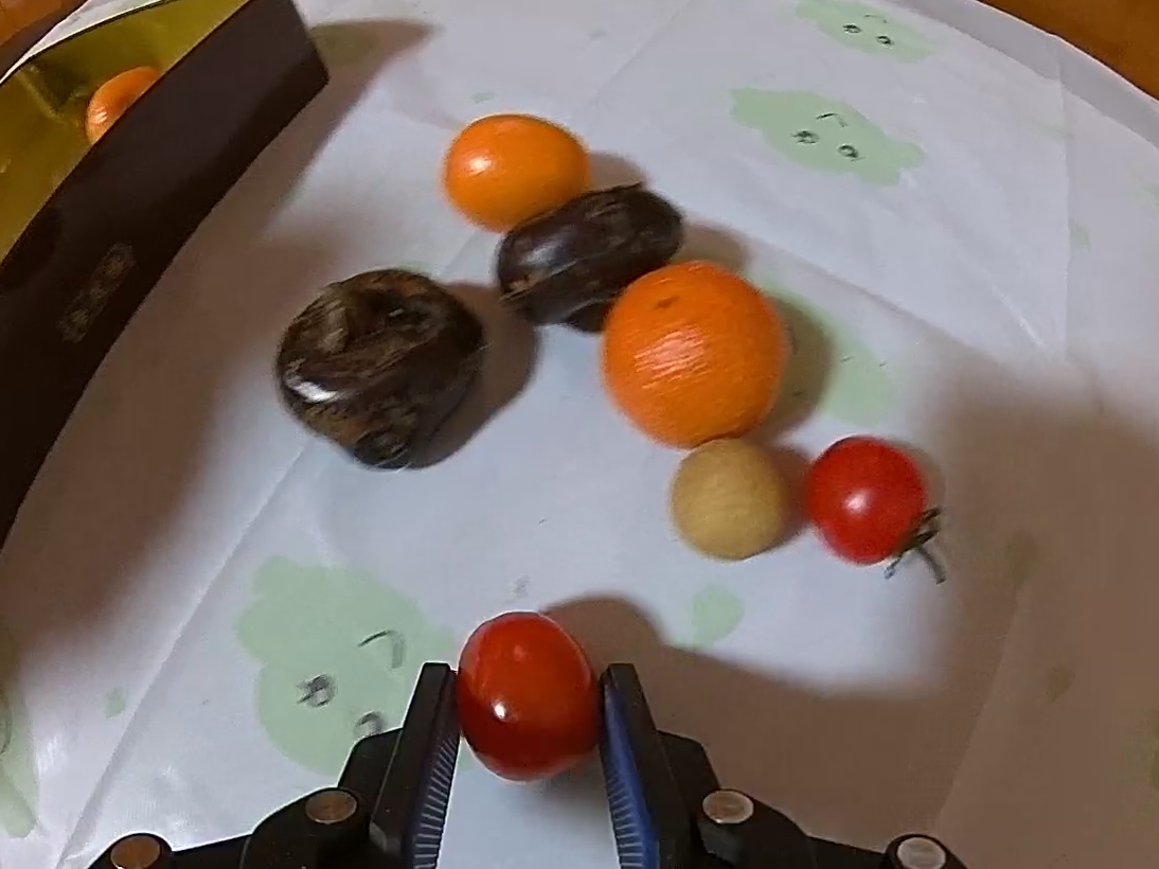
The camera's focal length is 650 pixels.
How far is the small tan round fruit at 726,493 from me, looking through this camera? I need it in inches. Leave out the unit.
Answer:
4.7
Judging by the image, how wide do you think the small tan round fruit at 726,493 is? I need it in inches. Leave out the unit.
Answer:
0.9
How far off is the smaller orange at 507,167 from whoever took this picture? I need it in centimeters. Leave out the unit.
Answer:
14.9
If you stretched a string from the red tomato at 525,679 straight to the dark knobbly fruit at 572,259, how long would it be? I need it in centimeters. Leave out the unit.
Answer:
8.5
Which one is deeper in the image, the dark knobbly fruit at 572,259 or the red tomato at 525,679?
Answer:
dark knobbly fruit
